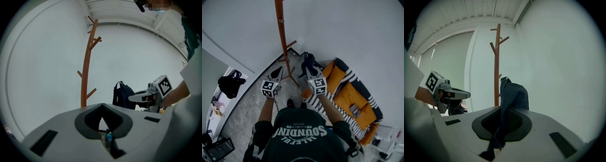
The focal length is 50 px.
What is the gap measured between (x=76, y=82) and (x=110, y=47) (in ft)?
2.904

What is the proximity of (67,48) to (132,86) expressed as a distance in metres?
1.157

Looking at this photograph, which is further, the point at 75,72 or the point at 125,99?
the point at 75,72

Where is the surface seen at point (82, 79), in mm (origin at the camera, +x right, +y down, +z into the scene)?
(-94, -7, 229)

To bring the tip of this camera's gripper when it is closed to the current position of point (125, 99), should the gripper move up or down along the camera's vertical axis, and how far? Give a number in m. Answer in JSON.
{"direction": "down", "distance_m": 0.034}

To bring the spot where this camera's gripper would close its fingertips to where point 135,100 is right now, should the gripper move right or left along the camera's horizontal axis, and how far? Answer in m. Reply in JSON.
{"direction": "right", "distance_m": 0.137}

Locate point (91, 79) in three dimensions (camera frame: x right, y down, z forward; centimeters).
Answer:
(-16.1, -3.0, 79.4)

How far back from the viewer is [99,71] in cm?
78.1

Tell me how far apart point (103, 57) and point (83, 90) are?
2.386ft

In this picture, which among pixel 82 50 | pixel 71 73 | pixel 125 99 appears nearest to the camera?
pixel 125 99

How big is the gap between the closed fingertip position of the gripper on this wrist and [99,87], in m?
0.667

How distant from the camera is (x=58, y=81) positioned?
0.466m

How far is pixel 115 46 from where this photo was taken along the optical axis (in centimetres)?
75.3

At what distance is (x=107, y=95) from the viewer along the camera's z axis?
751mm

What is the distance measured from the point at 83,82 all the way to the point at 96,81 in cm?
55.5

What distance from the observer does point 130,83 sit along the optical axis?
0.703 metres

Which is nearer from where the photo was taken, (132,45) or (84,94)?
(84,94)

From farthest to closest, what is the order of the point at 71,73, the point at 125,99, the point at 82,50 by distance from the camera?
the point at 82,50
the point at 71,73
the point at 125,99

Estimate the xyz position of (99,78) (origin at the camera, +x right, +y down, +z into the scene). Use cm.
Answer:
(-3.2, -4.0, 77.8)

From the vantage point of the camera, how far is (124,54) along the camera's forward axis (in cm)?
72.8

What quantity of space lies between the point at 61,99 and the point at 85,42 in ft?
3.516

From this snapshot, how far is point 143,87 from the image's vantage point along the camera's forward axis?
2.162ft

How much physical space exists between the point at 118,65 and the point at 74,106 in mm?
1018

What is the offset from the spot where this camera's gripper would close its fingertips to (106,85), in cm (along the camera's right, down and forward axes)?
(7.3, 2.0, 65.0)

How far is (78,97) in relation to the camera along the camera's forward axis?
31.14 inches

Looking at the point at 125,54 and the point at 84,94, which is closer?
the point at 84,94

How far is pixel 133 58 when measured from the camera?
2.300ft
